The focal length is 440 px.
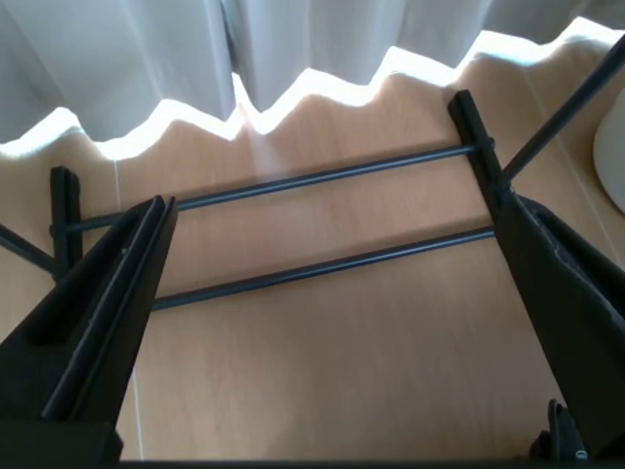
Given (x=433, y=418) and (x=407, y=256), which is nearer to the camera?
(x=433, y=418)

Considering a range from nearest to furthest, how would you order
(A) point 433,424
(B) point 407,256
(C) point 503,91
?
(A) point 433,424 < (B) point 407,256 < (C) point 503,91

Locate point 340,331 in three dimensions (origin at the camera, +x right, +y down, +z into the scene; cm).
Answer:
(4.6, 15.7, 72.7)

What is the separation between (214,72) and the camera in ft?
2.37

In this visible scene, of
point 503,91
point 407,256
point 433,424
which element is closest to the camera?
point 433,424

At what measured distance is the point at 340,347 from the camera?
71.7 cm

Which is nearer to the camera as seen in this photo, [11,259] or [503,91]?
[11,259]

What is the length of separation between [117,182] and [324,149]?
1.287ft

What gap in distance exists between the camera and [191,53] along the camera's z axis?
0.69 metres

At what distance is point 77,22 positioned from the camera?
1.962ft

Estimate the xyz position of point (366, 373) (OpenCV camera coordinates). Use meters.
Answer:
(0.085, 0.219, 0.704)

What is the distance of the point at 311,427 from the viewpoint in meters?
0.68

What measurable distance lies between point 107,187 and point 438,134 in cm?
63.3

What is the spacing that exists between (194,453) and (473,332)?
18.65 inches

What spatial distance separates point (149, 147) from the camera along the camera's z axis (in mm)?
846

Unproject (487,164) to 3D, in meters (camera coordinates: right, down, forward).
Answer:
(0.317, -0.127, 0.813)

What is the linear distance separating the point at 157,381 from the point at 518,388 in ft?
1.85

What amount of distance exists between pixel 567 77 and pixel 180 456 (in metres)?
1.01

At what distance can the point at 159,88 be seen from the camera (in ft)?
2.61

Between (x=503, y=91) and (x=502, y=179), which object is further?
(x=503, y=91)

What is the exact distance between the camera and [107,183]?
81.4cm

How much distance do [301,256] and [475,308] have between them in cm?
30.2

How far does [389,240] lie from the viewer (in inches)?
30.82
